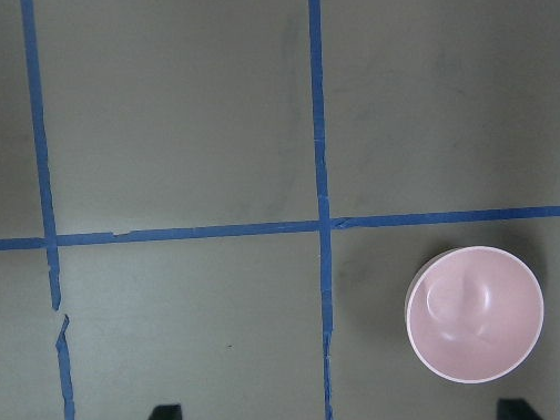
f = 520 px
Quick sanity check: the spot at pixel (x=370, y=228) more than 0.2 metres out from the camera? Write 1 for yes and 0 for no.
1
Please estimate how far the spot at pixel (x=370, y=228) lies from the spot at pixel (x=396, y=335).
My estimate is 0.106 metres.
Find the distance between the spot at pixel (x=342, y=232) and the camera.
Its depth is about 0.468 metres.
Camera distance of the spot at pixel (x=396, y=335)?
The camera is 0.481 metres from the spot at pixel (x=396, y=335).
